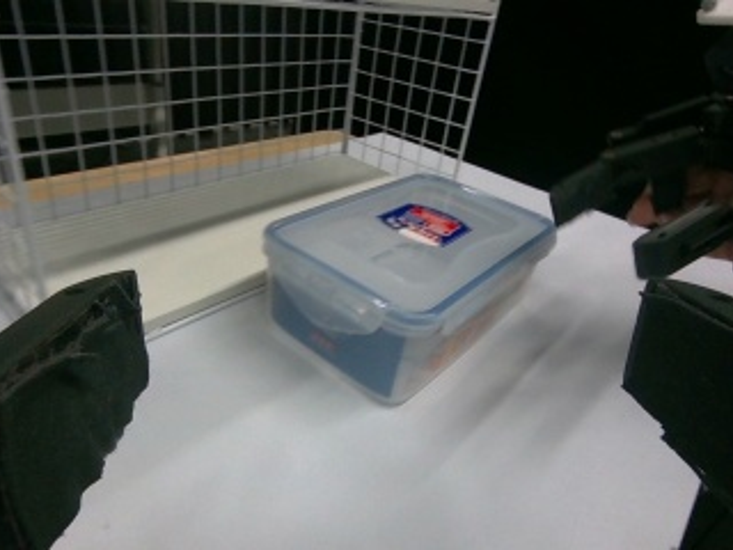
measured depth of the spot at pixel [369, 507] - 8.9 in
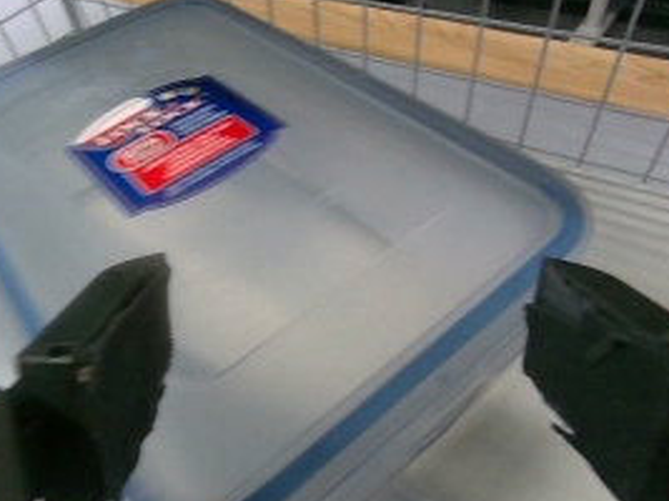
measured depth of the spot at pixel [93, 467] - 2.6 in
